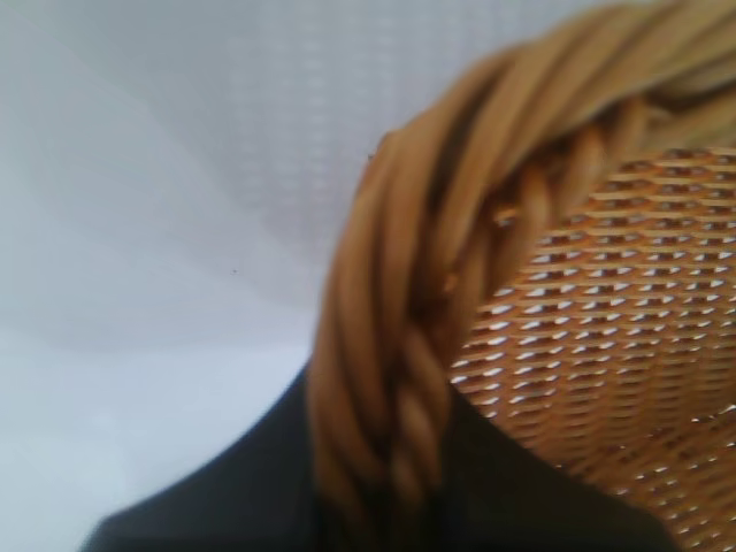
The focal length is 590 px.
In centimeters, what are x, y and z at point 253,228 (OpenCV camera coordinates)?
(-4.3, -1.1, 21.1)

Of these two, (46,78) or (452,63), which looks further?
(452,63)

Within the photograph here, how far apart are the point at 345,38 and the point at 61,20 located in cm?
8.4

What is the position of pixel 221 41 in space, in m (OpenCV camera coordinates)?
(-0.048, -0.068, 0.186)

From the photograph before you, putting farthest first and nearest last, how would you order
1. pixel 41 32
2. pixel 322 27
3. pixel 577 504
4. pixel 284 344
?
pixel 284 344
pixel 322 27
pixel 41 32
pixel 577 504

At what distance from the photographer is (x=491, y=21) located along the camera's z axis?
21.4cm

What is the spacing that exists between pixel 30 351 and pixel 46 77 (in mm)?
89

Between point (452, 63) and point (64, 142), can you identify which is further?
point (452, 63)

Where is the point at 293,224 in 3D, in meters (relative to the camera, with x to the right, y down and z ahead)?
(-0.030, -0.013, 0.216)

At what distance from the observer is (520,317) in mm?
175

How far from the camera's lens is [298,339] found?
0.233 m

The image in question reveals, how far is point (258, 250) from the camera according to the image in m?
0.215

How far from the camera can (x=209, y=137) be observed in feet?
0.639

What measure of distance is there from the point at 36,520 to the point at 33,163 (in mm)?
134

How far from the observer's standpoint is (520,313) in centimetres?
17.5

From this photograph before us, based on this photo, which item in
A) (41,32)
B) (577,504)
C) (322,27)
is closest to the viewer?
(577,504)

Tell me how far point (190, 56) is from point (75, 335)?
0.100m

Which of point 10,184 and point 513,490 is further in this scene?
point 10,184

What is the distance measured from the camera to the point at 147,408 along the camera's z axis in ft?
0.726

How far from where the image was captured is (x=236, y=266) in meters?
0.214

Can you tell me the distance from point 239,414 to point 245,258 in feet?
0.216

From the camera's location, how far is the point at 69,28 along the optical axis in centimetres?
17.1

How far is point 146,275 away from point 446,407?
145 mm
